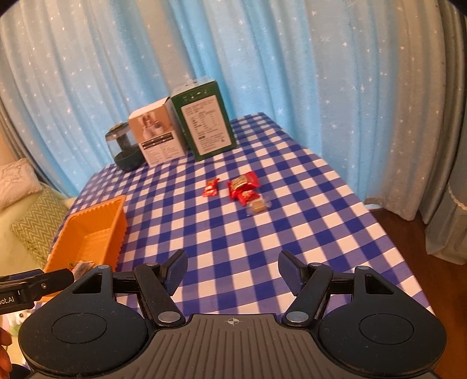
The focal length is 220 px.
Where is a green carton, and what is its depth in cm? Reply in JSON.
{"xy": [198, 105], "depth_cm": 51.6}
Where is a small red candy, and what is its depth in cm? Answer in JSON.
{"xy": [211, 184], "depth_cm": 48.1}
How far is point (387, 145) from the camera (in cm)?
87.7
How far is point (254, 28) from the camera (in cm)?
63.0
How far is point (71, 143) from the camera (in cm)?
101.9
